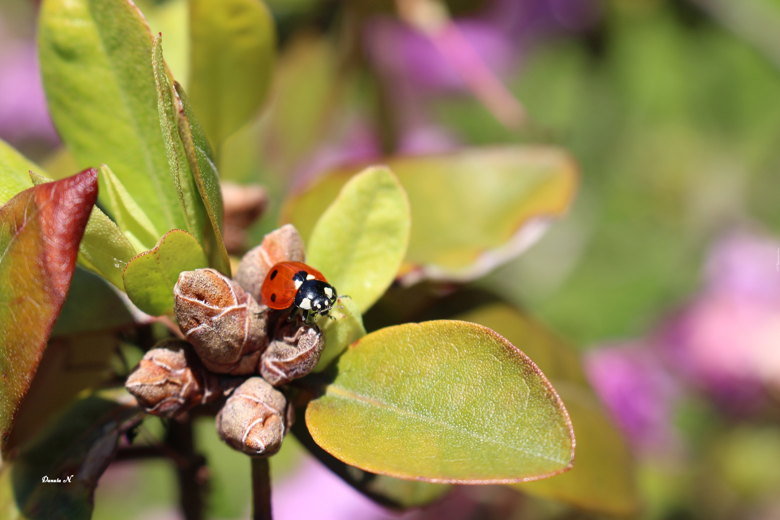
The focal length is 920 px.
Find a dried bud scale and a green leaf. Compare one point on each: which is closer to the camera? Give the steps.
Dried bud scale: at (220, 321), depth: about 7.2 cm
Green leaf: at (464, 206), depth: about 10.8 cm
Compare the depths: 7.2 < 10.8
Answer: dried bud scale
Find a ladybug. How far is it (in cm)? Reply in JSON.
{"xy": [298, 289], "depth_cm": 7.3}
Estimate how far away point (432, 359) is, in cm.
7.3
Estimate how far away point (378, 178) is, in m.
0.079
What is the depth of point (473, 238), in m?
0.107
